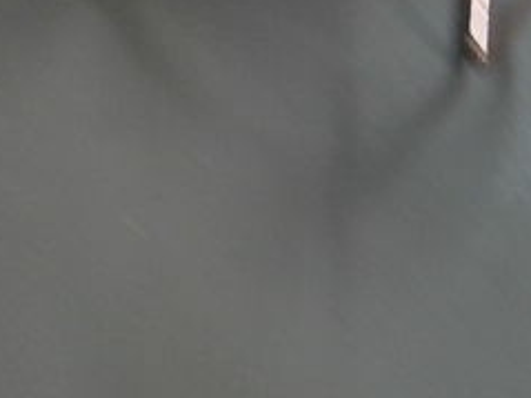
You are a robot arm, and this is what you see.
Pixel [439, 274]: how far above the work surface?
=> 0 in
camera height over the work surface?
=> 8 in
